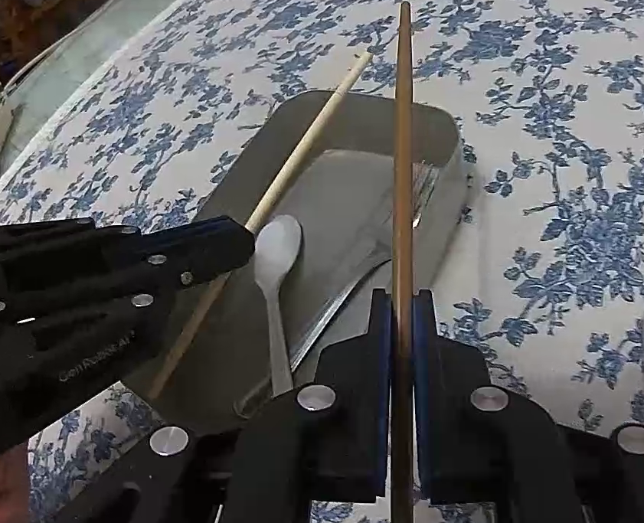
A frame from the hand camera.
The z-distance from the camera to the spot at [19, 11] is 130.2 cm.
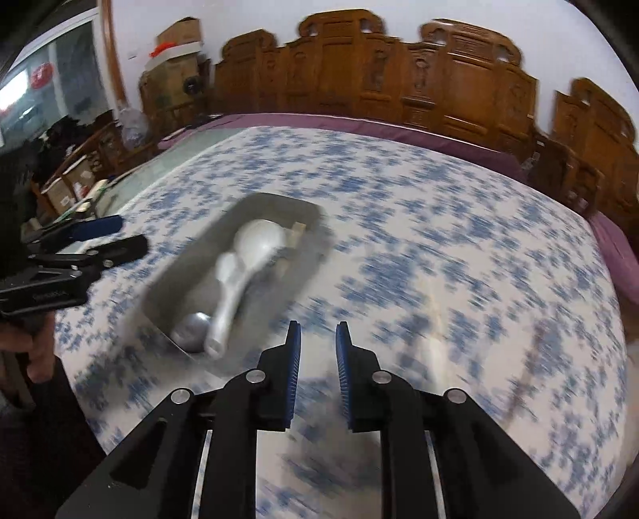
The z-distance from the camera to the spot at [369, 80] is 95.9 cm.
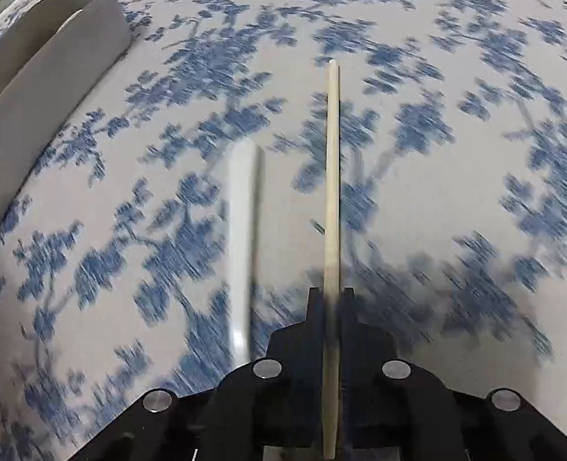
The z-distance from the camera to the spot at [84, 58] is 19.4 cm.
